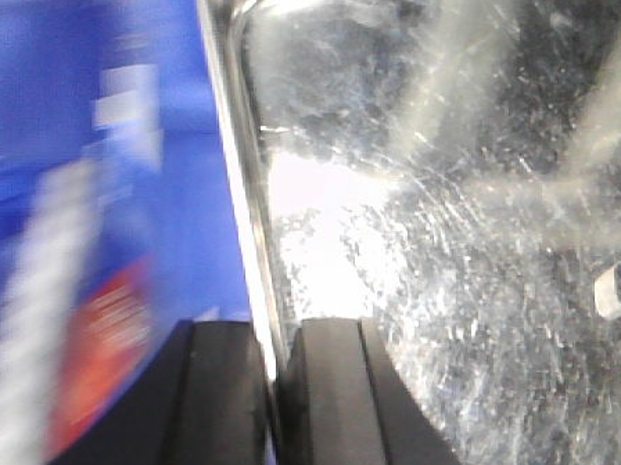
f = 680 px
How far off is pixel (x=312, y=173) from whoever took this picture? Looks like 15.0 cm.
Compared with pixel (x=377, y=14), is pixel (x=38, y=50) farther from the camera? Write 1 for yes and 0 for no. 1
Is it the case that pixel (x=325, y=375) is closer to the camera than pixel (x=355, y=110)? Write 1 for yes and 0 for no. 1
Which is closest to the camera between pixel (x=350, y=396) and pixel (x=326, y=172)? Looks like pixel (x=350, y=396).
Give an estimate of the distance between pixel (x=312, y=173) and pixel (x=38, y=50). roughly 50.2 cm
